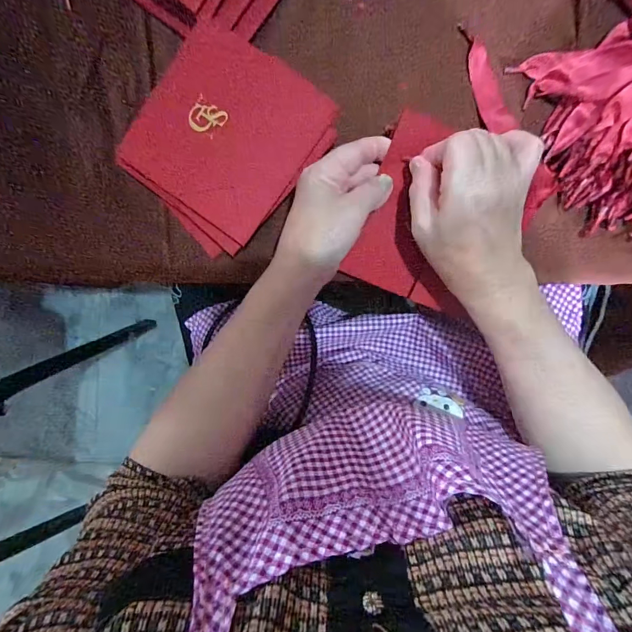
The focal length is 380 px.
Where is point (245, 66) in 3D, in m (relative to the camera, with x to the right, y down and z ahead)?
(-0.059, -0.210, 0.321)

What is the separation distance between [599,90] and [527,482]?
31.0cm

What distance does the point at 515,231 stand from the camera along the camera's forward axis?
0.28m

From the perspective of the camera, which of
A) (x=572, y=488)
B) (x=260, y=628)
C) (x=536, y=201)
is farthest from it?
(x=536, y=201)

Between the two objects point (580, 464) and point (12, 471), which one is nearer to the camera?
point (580, 464)

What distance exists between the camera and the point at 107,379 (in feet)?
2.96

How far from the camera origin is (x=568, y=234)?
13.68 inches

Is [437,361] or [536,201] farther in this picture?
[437,361]

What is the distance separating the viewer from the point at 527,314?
0.919 feet

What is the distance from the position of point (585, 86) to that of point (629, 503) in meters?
0.32

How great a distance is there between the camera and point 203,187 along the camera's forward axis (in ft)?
1.09

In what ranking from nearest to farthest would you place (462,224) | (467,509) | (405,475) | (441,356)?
(467,509) < (405,475) < (462,224) < (441,356)

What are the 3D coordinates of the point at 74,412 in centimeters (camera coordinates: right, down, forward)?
(-56.6, 22.7, 89.0)

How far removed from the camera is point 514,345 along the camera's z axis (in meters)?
0.29

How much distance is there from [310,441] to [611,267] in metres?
0.32

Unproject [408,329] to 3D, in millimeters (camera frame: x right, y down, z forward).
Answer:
(99, 14, 408)

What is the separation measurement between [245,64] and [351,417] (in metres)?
0.30

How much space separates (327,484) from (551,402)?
18.1 centimetres

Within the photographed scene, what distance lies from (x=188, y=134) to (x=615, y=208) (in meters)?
0.36

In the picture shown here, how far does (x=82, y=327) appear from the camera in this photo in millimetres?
871

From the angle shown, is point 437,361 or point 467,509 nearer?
point 467,509

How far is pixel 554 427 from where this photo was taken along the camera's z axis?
0.28 metres

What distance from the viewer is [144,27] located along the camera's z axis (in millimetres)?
358
